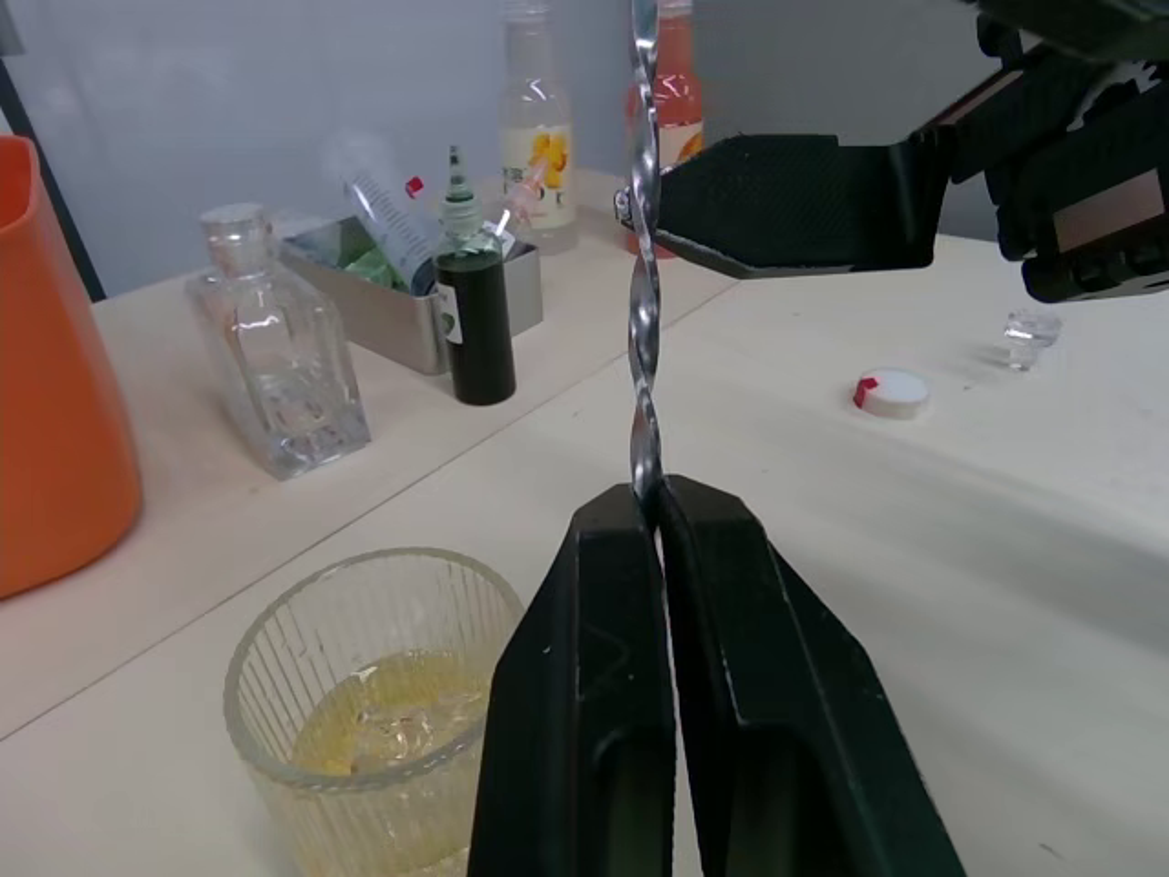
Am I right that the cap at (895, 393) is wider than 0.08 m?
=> No.
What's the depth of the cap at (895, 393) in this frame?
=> 16 in, roughly.
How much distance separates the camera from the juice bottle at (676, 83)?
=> 22 in or so.
